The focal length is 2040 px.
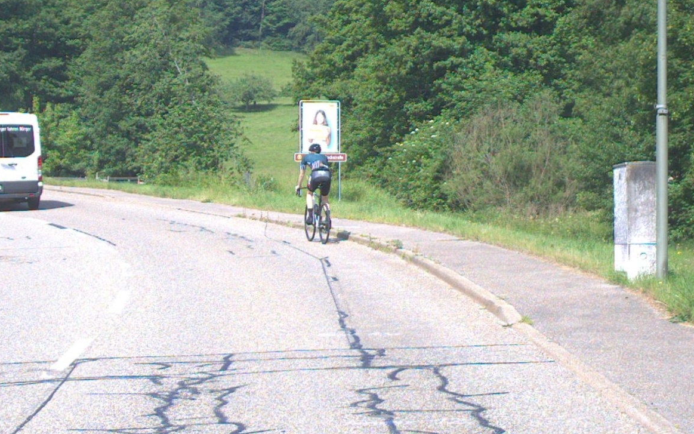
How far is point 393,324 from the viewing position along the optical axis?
1791 cm

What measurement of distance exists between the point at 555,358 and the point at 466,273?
8.78 m

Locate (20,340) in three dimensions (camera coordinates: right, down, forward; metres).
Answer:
(-2.83, 1.07, 17.71)

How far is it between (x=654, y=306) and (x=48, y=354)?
560 cm

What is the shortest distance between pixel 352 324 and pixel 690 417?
6974mm

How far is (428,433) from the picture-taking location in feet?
36.9

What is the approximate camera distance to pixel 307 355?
15663 mm

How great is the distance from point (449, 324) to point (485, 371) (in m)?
3.65

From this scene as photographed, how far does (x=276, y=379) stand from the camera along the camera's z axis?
1409 centimetres

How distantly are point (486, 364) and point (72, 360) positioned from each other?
11.1 feet

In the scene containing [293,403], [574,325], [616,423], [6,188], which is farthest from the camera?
[6,188]

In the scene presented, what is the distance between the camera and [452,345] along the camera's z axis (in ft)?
53.0

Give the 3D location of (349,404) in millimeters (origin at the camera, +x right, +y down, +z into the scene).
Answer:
(19, 1141, 12554)

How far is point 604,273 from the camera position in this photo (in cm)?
2224

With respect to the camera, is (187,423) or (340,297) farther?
(340,297)

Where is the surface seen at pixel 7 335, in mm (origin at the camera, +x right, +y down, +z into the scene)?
(-3049, 1053, 18327)

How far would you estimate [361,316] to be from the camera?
62.3 ft

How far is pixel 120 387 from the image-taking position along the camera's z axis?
13.9 metres

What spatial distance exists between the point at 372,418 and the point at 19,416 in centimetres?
226

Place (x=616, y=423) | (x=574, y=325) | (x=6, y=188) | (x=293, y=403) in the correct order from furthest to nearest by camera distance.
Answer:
(x=6, y=188) > (x=574, y=325) > (x=293, y=403) > (x=616, y=423)

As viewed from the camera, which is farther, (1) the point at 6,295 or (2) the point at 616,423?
(1) the point at 6,295

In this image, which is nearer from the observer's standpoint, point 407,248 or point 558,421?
point 558,421

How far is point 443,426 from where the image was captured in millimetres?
11419
